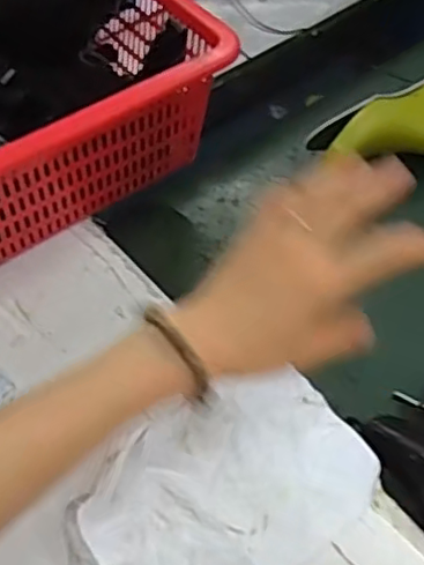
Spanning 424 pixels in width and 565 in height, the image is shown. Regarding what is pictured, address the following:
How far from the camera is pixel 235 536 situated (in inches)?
19.31

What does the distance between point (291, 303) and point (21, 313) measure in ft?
0.94

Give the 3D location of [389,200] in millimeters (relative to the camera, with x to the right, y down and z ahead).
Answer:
(112, -52, 448)

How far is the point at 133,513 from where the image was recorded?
501 mm

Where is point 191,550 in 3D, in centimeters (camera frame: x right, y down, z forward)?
(-1.4, 18.0, 48.8)

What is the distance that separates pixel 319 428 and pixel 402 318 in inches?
6.92

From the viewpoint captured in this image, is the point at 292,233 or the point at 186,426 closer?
the point at 292,233

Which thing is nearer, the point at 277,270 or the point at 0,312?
the point at 277,270

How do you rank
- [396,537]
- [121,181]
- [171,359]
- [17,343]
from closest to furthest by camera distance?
[171,359] < [396,537] < [17,343] < [121,181]

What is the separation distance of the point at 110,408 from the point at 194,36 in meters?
0.35

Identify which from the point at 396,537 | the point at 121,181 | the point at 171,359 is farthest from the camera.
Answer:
the point at 121,181

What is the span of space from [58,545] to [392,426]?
0.26m

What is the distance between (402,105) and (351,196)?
340 mm

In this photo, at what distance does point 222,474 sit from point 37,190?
27.8 centimetres

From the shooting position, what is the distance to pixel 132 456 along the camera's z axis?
521 mm

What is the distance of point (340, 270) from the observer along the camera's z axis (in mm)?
433

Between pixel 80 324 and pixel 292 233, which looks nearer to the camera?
pixel 292 233

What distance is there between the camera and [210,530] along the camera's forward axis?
49.1cm

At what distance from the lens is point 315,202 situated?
1.456 ft

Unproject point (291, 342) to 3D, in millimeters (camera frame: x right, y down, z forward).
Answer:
(48, 36, 431)

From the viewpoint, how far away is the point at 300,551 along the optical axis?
488 millimetres

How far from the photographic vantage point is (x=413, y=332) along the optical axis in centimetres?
65.0

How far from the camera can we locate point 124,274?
641 millimetres
